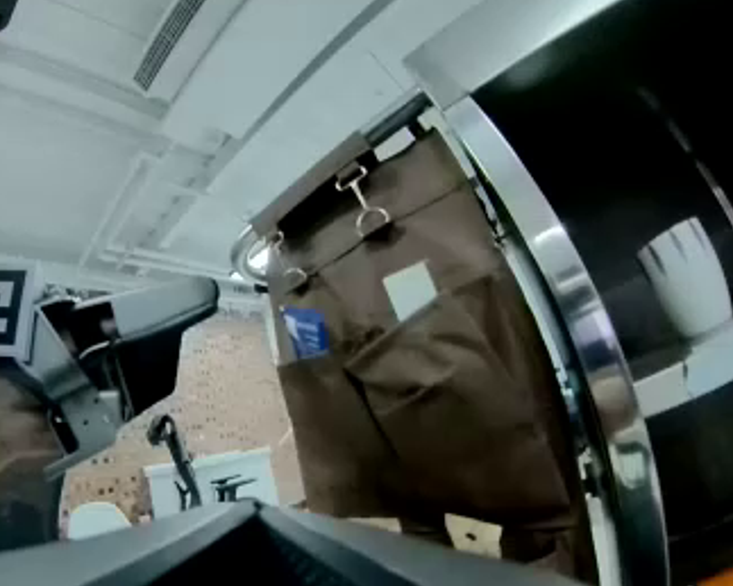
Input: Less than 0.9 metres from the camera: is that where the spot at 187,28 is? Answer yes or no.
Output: no
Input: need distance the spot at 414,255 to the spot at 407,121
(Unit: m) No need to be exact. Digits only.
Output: 0.12
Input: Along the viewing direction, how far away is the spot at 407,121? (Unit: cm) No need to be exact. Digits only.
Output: 31
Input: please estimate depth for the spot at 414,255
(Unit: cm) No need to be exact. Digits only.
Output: 31
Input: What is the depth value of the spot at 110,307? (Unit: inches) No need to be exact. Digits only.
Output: 7
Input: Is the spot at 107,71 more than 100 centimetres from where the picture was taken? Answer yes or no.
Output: yes
